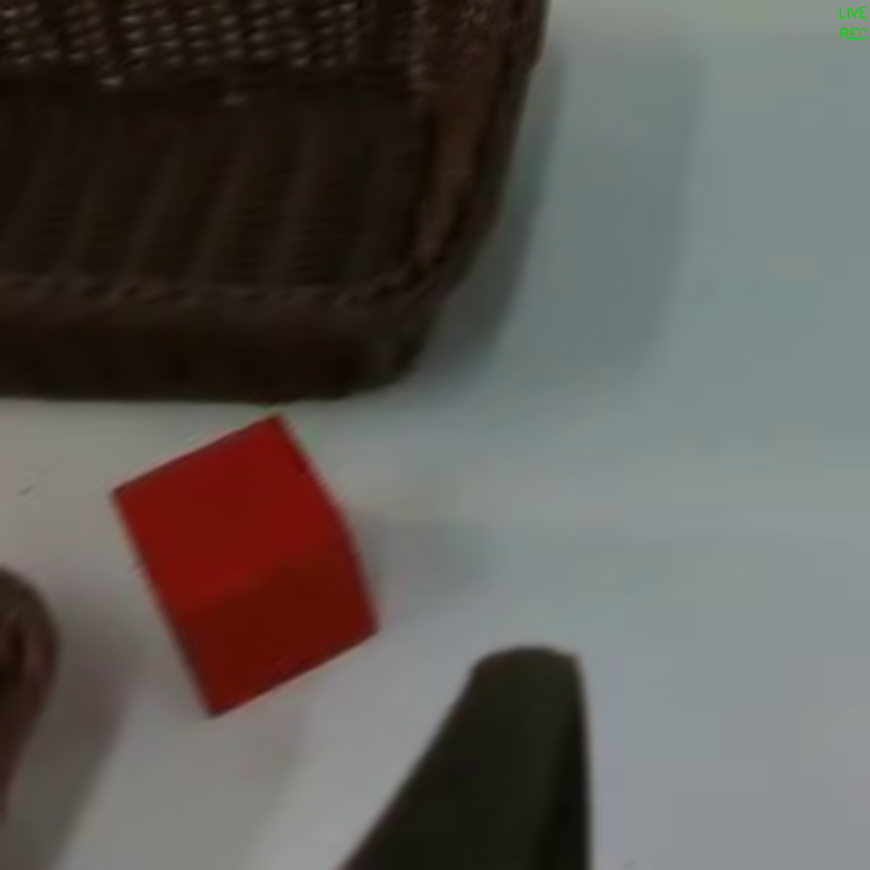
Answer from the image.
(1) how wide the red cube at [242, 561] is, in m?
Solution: 0.050
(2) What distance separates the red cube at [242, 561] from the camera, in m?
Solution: 0.491
